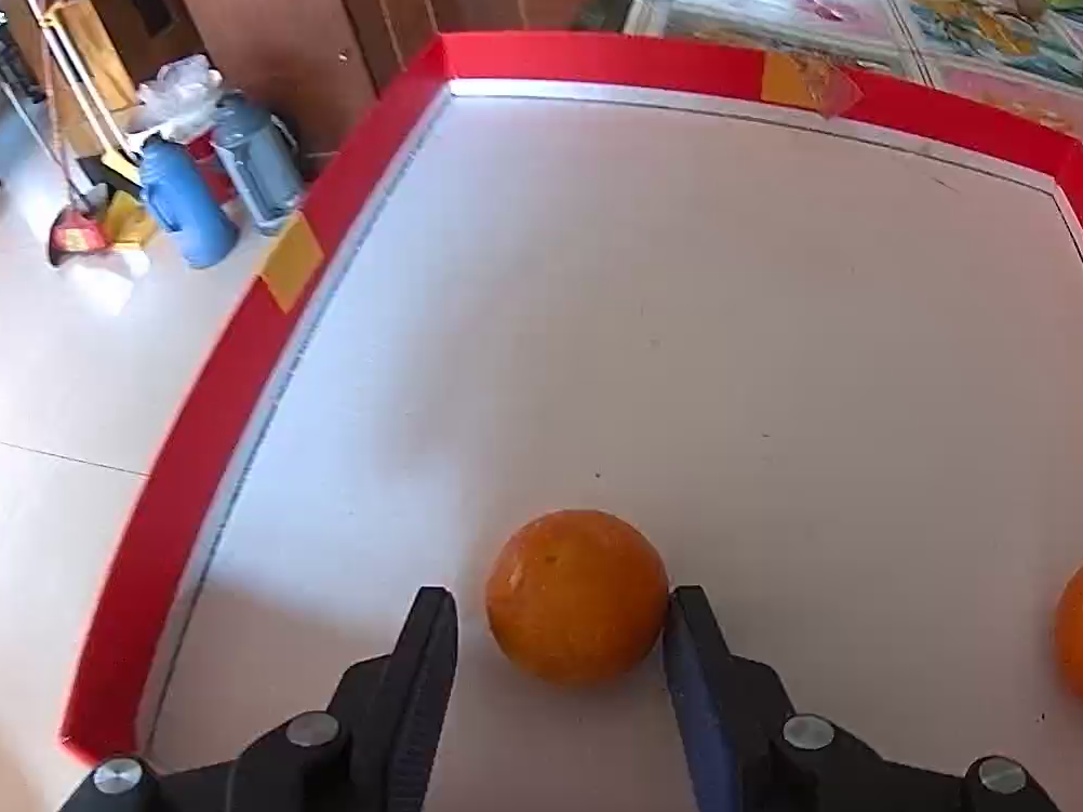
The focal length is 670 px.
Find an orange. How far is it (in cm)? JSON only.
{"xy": [577, 584], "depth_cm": 10.5}
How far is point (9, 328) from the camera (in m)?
1.526
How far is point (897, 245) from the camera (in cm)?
18.1
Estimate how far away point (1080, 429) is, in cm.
14.2
